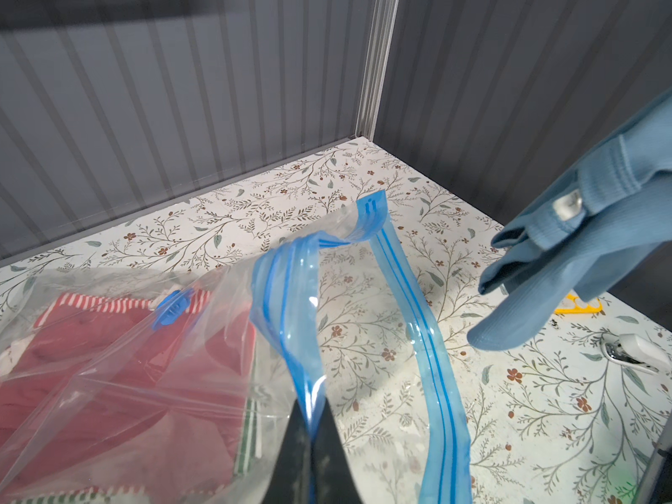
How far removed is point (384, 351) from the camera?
0.393m

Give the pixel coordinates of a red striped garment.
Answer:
(102, 362)

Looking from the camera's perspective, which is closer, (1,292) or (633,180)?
(633,180)

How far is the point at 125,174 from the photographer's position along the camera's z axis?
0.489 metres

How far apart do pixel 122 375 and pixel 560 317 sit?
59.5cm

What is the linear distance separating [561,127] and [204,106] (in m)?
0.620

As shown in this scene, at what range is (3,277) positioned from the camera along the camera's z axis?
392 mm

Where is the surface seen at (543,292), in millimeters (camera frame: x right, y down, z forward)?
(133, 24, 198)

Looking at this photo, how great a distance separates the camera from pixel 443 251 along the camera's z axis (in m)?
0.530

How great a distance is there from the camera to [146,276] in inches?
16.70

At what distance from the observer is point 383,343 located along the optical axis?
400 millimetres

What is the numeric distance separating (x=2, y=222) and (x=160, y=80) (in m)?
0.337

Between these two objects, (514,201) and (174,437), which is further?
(514,201)

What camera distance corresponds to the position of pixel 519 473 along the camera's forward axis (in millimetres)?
323

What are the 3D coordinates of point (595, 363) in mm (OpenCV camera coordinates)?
(348, 141, 419)

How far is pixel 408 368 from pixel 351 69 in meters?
0.632

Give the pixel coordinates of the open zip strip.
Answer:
(437, 371)

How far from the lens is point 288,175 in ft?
2.076

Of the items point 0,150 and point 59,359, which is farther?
point 0,150
